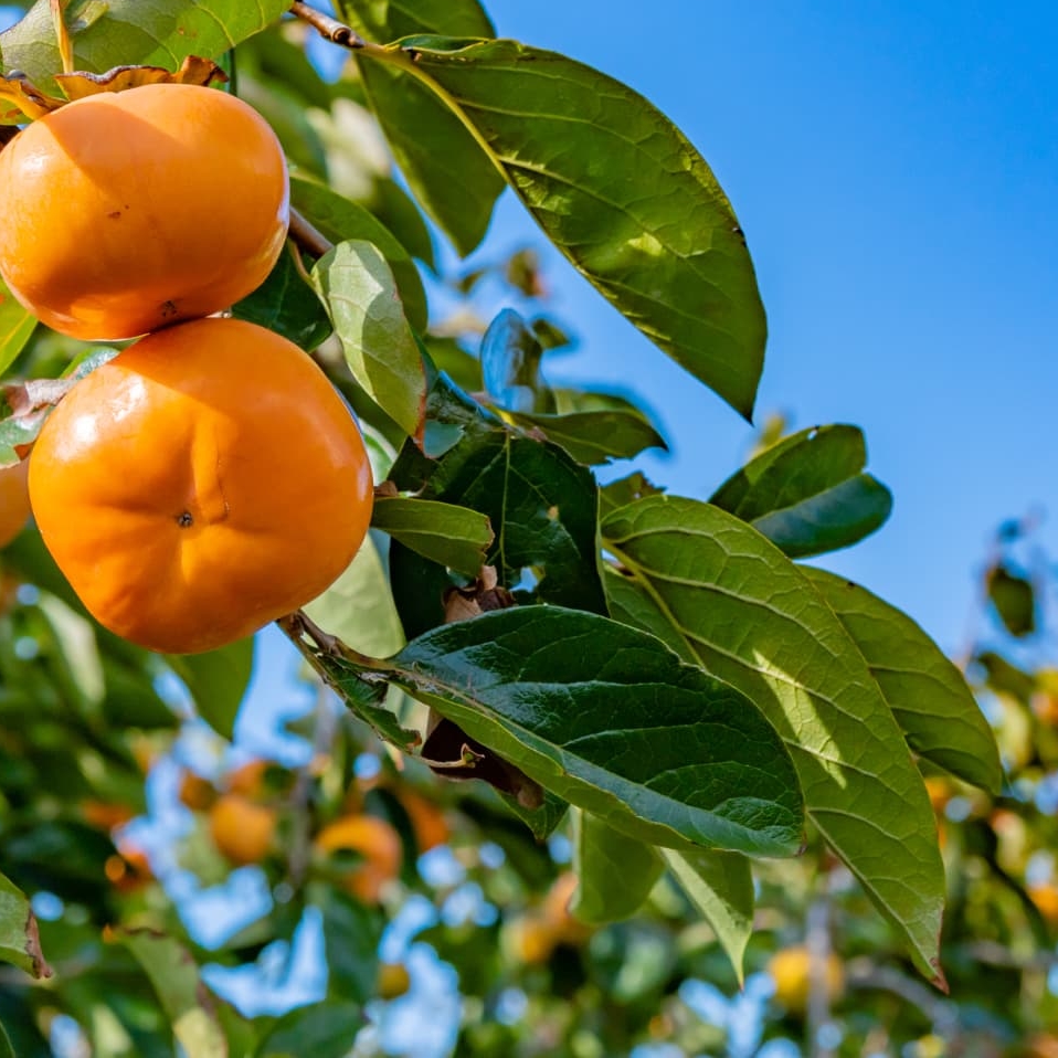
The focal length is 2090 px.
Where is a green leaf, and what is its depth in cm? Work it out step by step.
Pixel: (797, 693)
Edges: (662, 498), (938, 982)
Apparent span = √((938 − 662)² + (982 − 498)²) = 557 px
Actual span ≈ 13.3 cm
Distance from the camera = focal length × actual span / apparent span = 2090 × 13.3 / 557 = 49.9 cm
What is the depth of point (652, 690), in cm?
43.8
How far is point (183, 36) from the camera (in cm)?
45.6
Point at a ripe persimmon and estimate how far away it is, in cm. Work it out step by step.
Pixel: (203, 487)
Edges: (54, 559), (348, 410)
Apparent span = √((348 − 54)² + (559 − 410)²) = 330 px
Actual span ≈ 6.6 cm
Distance from the camera = focal length × actual span / apparent span = 2090 × 6.6 / 330 = 41.8 cm
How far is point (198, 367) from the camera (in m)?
0.420
